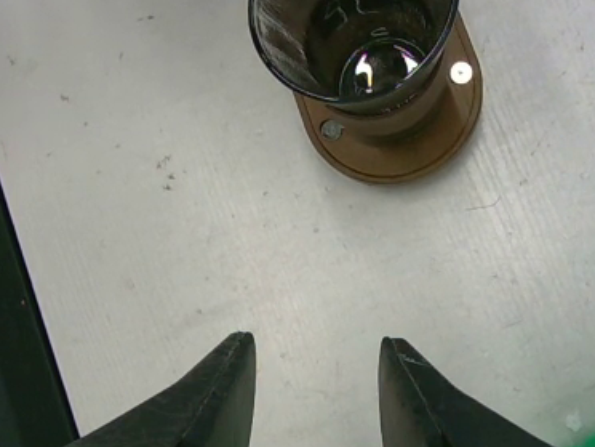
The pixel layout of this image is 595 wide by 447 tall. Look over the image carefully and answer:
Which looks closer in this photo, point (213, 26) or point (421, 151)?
point (421, 151)

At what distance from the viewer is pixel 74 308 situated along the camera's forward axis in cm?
41.8

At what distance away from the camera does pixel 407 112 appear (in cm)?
28.5

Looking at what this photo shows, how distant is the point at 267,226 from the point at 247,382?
0.834 ft

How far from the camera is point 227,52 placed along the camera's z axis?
0.410m

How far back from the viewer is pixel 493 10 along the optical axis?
368 millimetres

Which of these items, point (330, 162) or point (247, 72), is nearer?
point (330, 162)

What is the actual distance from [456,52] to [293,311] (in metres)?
0.173

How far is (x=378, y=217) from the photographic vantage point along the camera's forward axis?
14.59 inches

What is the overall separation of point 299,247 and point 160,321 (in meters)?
0.102

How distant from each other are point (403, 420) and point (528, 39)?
314mm

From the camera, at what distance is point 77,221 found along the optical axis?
0.425m

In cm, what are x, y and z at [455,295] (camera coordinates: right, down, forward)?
(9.0, 4.1, 35.3)

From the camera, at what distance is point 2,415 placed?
42.1 cm

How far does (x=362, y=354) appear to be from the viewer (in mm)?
363

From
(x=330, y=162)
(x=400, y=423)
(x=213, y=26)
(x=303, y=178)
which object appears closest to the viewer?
(x=400, y=423)

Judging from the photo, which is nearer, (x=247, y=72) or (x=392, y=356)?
(x=392, y=356)

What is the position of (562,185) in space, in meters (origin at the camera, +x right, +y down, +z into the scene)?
(0.147, -0.021, 0.345)

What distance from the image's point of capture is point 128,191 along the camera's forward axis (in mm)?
417

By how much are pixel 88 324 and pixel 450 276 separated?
234 millimetres

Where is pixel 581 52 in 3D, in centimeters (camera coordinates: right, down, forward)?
(15.9, -9.6, 35.1)

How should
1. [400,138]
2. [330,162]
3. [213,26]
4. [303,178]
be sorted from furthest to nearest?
[213,26]
[303,178]
[330,162]
[400,138]
